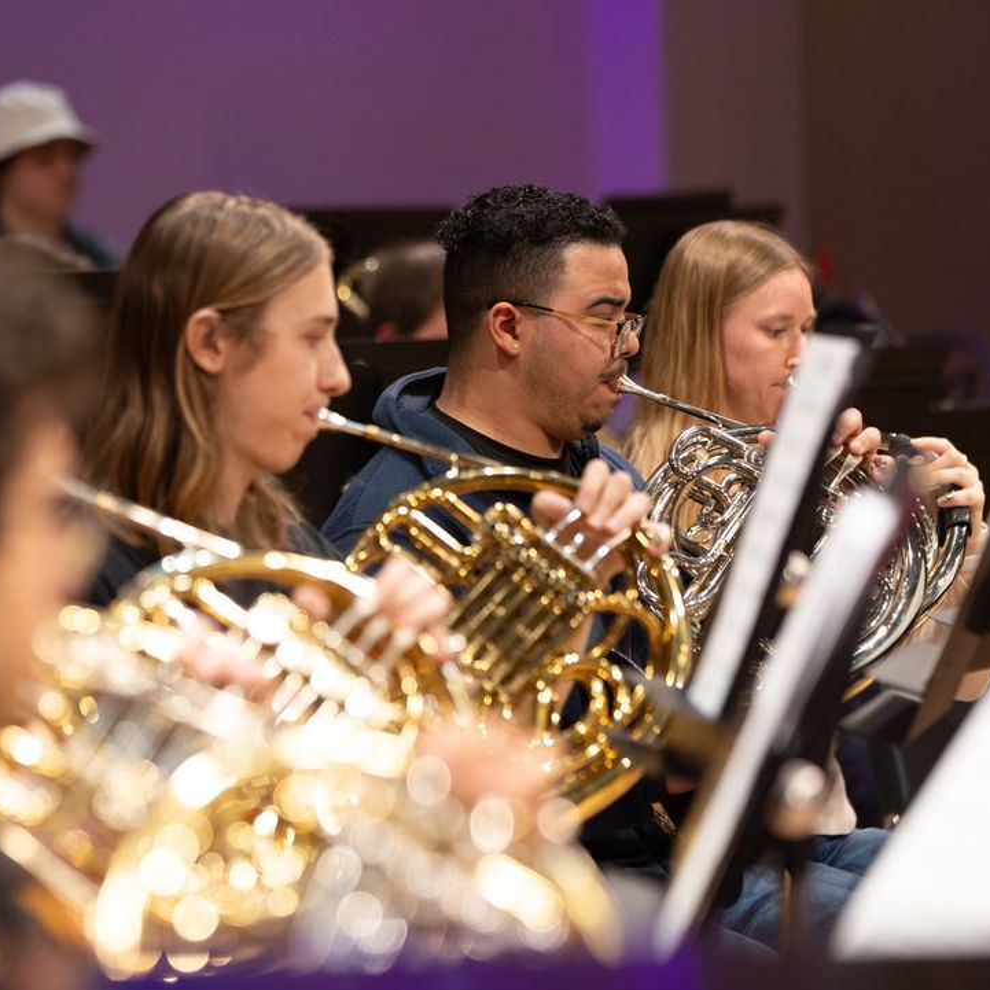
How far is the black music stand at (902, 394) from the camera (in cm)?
773.8
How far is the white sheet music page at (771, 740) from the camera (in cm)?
240.2
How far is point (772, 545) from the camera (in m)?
3.23
